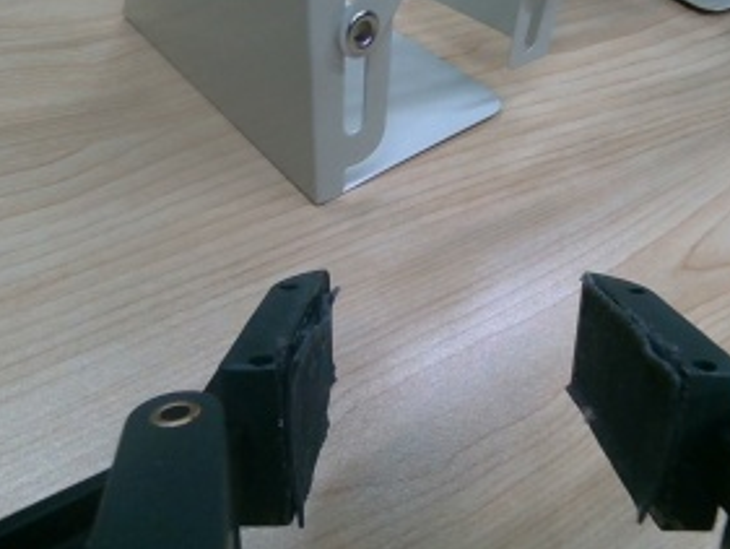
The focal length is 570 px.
* **farther item, the spot at pixel [642, 347] vs the spot at pixel [138, 362]:** spot at pixel [138, 362]
* **the spot at pixel [674, 506] distance from lens (cm):** 7.2
* **3D distance between the spot at pixel [624, 214] and the spot at pixel [650, 1] (cm):** 17.0
* **depth separation the spot at pixel [362, 349] to the spot at pixel [458, 251] (cm):** 2.3
* **estimated 3D distance, the spot at pixel [642, 347] to the spot at pixel [458, 251] (cm):** 8.9
